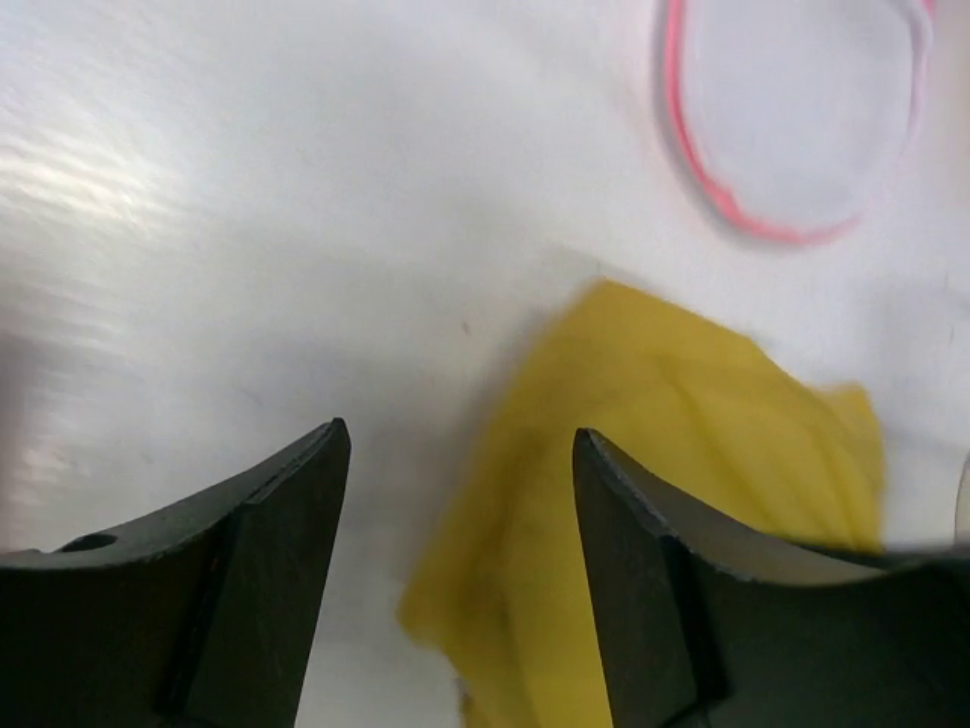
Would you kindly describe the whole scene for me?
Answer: Two dark gripper jaws reach in from the bottom of the photo, over a pale, slightly shiny surface. A piece of yellow, fabric-like material lies at the lower right, partly behind the right jaw. At the upper right there is a curved pink strip or edge, and the picture is somewhat blurry.
By how much, and which way, is the point @ column 682, row 410 off to the side of the gripper, in inches? A rough figure will do.
Answer: right by 4 inches
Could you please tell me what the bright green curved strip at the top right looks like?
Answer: The curved strip at the top right is actually pink, not green, and it bends in a U shape.
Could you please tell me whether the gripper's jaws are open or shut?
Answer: They are open.
